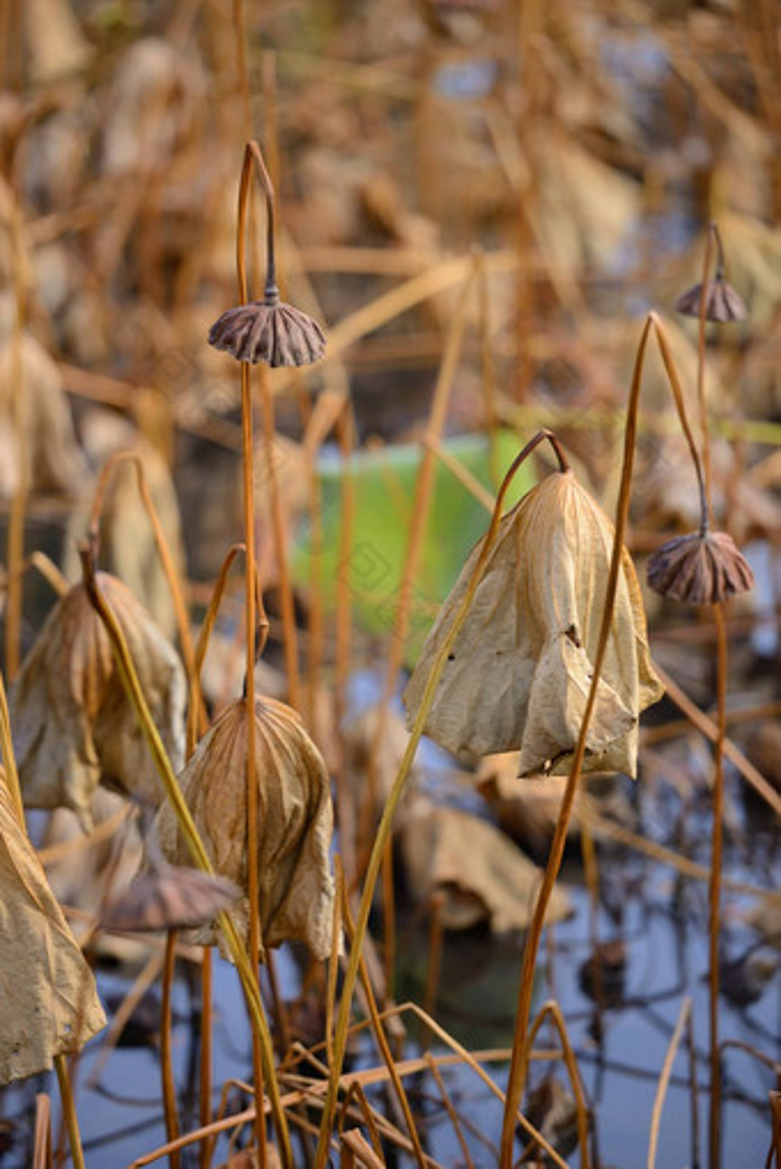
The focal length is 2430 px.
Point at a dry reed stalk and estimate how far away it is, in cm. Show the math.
Pixel: (253, 579)
Edge pixels: (235, 10), (263, 1158)
Apparent size = sqrt((263 - 235)^2 + (1158 - 10)^2) = 1148 px
True size: about 86.9 cm
Depth = focal length * true size / apparent size = 2430 * 86.9 / 1148 = 183.9 cm
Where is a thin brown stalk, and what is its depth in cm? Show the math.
Pixel: (414, 547)
Edge pixels: (387, 942), (474, 262)
Apparent size = sqrt((474 - 387)^2 + (942 - 262)^2) = 686 px
True size: about 74.1 cm
Depth = focal length * true size / apparent size = 2430 * 74.1 / 686 = 262.5 cm
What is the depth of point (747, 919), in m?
3.166
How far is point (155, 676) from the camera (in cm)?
220.0
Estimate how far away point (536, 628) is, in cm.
190.2
